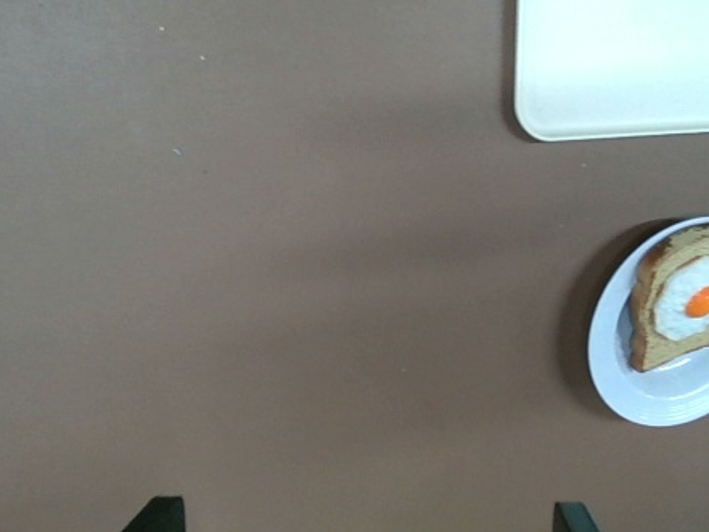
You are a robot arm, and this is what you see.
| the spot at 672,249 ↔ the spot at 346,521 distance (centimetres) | 40.4 |
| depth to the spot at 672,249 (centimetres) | 52.9 |
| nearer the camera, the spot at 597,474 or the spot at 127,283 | spot at 127,283 |
